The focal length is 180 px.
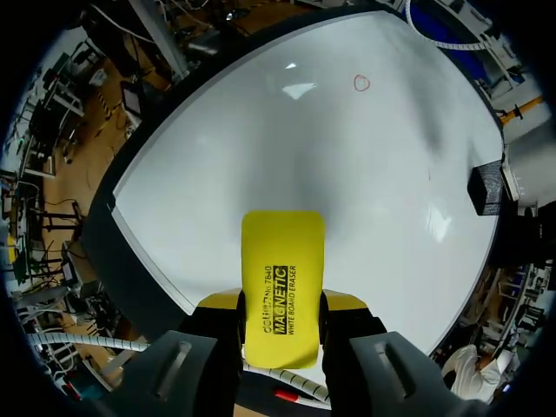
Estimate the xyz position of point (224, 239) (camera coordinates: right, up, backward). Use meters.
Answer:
(-0.060, -0.028, -0.183)

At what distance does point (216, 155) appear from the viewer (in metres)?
0.188

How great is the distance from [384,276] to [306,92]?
24.6 cm

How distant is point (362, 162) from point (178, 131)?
22.8cm

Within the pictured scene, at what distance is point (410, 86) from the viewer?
0.661 ft

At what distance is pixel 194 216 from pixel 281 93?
180mm

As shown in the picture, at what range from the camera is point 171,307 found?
17.8cm

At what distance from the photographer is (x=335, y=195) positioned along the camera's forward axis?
7.42 inches

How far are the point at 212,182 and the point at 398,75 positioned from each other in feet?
1.136

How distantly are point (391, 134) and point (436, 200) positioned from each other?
0.114 metres

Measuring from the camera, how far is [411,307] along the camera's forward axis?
18.3 cm

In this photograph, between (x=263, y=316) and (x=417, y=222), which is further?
(x=417, y=222)

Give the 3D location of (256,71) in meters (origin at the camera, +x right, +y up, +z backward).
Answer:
(-0.035, 0.192, -0.195)

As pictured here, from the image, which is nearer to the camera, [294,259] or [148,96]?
[294,259]

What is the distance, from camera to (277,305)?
0.284ft

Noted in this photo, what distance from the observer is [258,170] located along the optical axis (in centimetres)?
18.8

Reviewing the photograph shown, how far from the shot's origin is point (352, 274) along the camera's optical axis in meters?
0.184

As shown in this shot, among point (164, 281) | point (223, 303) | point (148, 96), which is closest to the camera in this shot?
point (223, 303)

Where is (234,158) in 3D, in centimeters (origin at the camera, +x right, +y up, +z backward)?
(-5.1, 5.8, -18.8)

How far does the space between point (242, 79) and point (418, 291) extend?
1.230ft

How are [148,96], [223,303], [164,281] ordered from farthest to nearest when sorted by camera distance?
[148,96] → [164,281] → [223,303]

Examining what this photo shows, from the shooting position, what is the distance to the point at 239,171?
0.187 m

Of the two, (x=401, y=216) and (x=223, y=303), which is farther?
(x=401, y=216)
